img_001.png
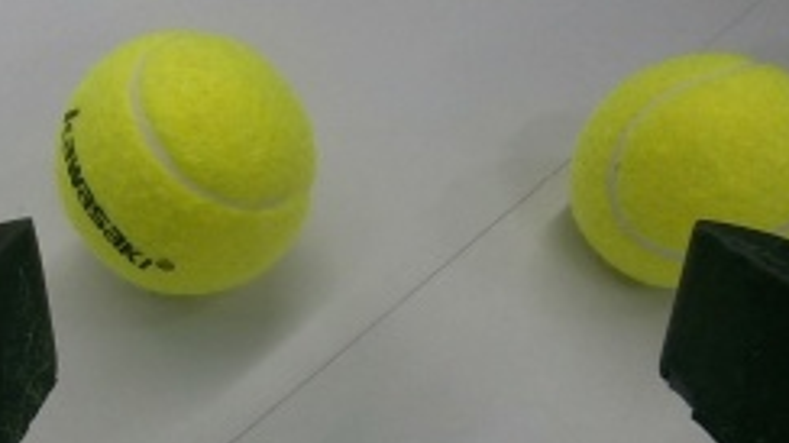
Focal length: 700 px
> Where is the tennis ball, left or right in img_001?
left
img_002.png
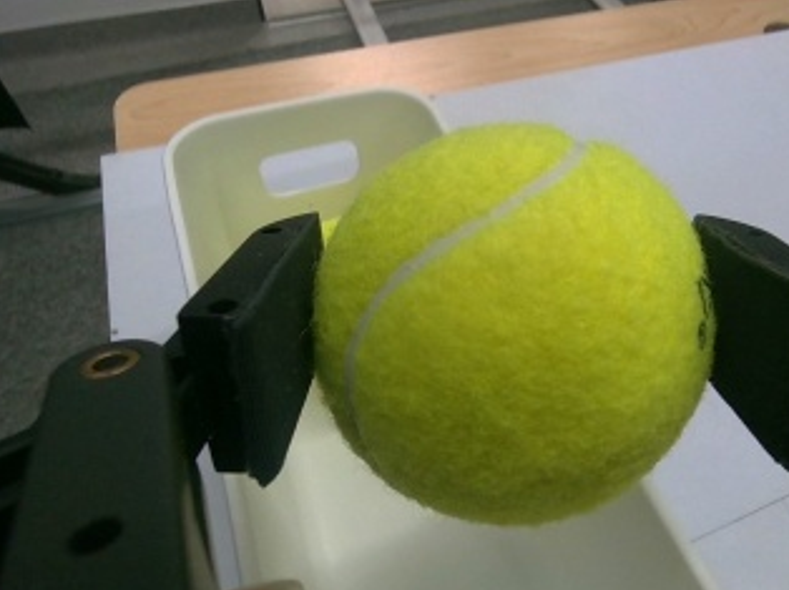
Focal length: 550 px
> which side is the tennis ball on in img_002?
right
